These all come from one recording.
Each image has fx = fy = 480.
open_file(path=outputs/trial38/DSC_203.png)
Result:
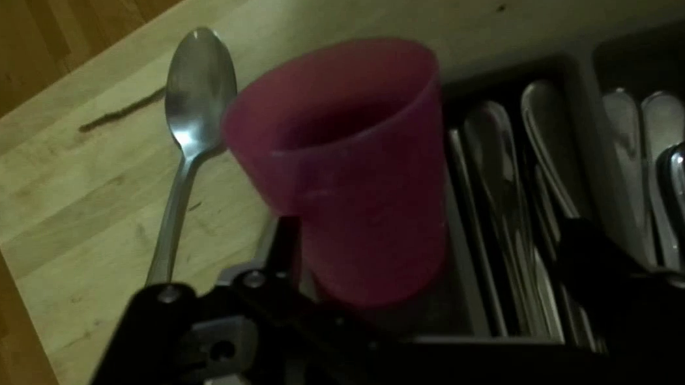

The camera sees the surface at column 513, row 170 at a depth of 8.2 inches.
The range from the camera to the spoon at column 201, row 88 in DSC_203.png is 9.7 inches.
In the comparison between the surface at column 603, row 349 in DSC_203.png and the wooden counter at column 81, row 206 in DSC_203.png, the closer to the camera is the surface at column 603, row 349 in DSC_203.png.
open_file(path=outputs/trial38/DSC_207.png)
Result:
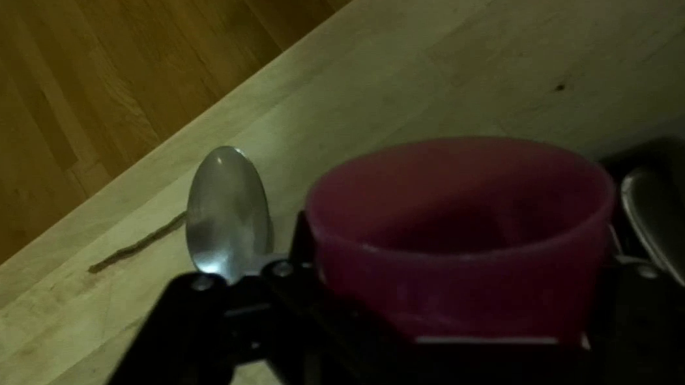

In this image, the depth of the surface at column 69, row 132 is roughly 52.4 inches.
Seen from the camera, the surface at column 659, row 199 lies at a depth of 6.6 inches.
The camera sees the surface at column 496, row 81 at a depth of 8.4 inches.
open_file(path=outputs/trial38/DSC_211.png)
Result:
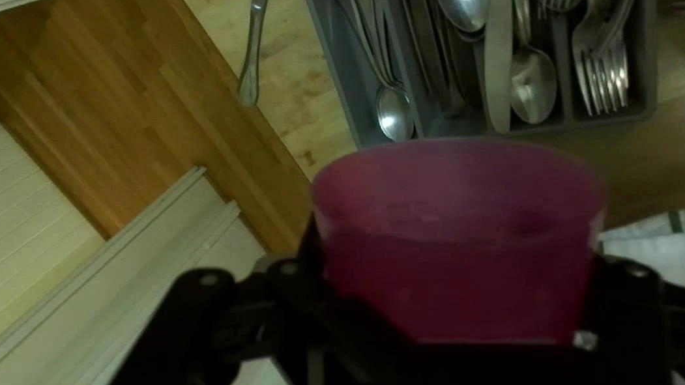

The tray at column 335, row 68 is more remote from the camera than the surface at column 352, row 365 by 14.0 inches.
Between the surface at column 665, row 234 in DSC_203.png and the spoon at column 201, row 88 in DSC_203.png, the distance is 9.0 inches.
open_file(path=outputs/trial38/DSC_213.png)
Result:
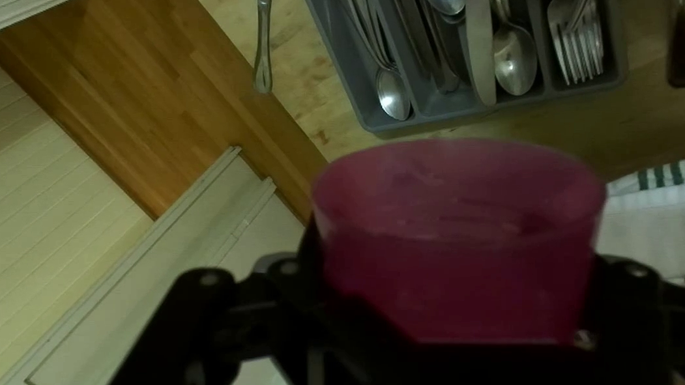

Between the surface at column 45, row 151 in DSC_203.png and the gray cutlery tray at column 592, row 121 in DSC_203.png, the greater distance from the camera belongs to the surface at column 45, row 151 in DSC_203.png.
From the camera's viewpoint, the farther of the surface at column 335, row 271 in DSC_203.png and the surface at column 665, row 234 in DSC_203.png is the surface at column 665, row 234 in DSC_203.png.
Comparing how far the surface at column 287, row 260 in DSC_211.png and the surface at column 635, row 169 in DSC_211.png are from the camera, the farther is the surface at column 635, row 169 in DSC_211.png.
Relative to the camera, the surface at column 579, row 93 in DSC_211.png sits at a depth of 15.4 inches.
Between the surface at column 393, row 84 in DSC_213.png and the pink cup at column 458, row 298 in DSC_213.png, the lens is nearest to the pink cup at column 458, row 298 in DSC_213.png.
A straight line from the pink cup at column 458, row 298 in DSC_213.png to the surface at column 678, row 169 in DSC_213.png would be 13.0 inches long.
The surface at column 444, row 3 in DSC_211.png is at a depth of 15.0 inches.
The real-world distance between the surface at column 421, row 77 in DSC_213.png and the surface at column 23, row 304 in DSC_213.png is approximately 87.6 inches.
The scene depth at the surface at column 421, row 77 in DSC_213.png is 19.0 inches.
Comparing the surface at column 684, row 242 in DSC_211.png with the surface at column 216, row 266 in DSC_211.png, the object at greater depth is the surface at column 216, row 266 in DSC_211.png.
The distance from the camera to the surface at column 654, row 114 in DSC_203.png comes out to 8.4 inches.
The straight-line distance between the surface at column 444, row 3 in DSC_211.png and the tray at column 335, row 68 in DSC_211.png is 4.4 inches.
